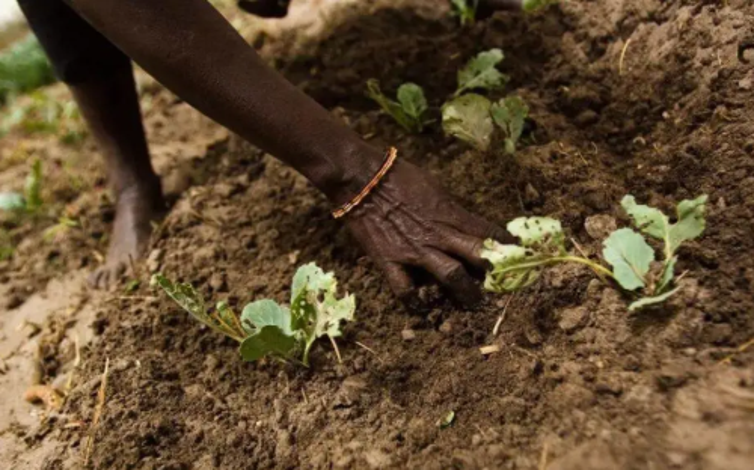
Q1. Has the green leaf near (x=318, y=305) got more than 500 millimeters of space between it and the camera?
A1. Yes

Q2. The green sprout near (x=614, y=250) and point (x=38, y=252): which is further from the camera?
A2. Point (x=38, y=252)

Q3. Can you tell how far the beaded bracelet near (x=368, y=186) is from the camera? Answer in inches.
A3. ~31.4 inches

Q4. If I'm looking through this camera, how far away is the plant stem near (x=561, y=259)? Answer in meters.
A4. ~0.706 meters

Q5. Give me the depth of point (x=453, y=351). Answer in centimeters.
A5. ~75.1 centimeters

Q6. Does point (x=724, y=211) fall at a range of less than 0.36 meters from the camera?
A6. No

